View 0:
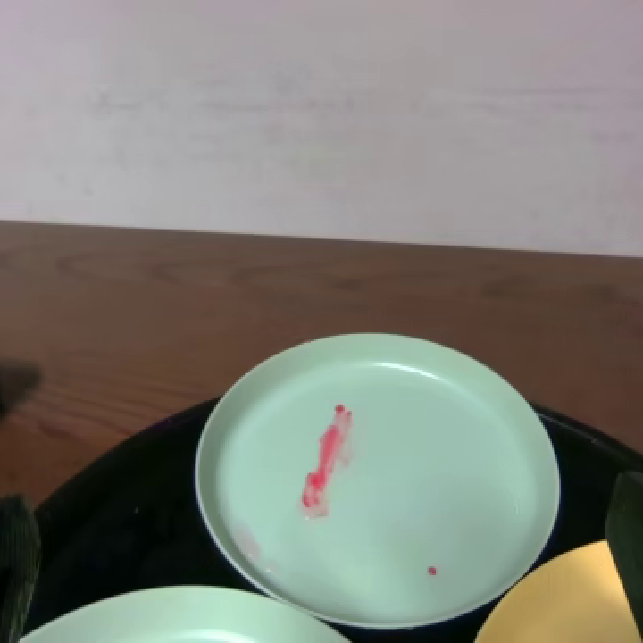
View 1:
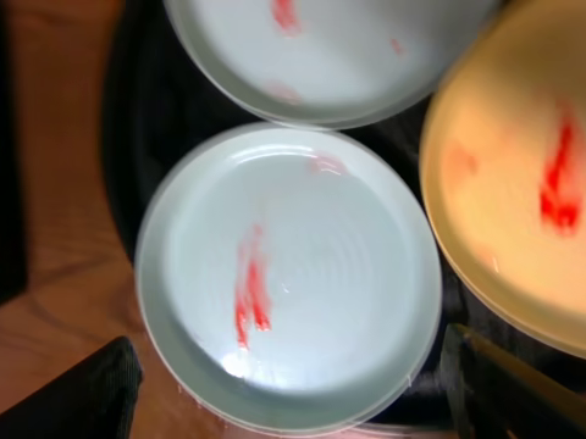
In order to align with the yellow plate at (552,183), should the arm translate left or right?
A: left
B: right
B
